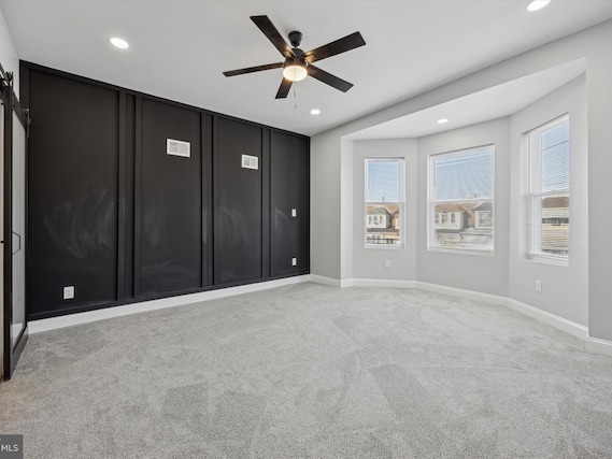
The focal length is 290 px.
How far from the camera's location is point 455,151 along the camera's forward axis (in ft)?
15.9

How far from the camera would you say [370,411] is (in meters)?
1.81

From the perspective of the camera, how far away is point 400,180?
5406 mm

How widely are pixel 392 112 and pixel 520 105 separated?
61.2 inches

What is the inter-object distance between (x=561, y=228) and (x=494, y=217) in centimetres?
95

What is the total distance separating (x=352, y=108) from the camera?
446 centimetres

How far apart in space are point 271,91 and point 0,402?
3.88 metres

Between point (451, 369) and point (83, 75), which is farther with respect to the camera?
point (83, 75)

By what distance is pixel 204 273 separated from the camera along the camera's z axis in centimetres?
437

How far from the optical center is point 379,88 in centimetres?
382

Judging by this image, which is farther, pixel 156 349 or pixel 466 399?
pixel 156 349

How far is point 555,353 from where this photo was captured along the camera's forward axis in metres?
2.72

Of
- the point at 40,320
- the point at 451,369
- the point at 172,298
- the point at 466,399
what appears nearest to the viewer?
the point at 466,399

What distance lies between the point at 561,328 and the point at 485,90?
274 centimetres

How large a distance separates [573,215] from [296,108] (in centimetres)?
361

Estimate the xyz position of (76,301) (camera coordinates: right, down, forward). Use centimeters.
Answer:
(-266, 83, 326)

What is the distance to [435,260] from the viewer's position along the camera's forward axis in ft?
16.6

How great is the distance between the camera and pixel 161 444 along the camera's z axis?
149 centimetres

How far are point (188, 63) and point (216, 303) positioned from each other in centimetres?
308

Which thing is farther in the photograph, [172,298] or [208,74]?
[172,298]

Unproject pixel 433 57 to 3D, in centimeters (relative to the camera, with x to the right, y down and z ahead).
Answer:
(133, -180, 313)

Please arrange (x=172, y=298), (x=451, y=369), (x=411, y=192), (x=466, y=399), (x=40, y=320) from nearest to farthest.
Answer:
(x=466, y=399) < (x=451, y=369) < (x=40, y=320) < (x=172, y=298) < (x=411, y=192)

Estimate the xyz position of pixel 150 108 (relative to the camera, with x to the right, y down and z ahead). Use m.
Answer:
(-2.12, -1.64, 3.86)
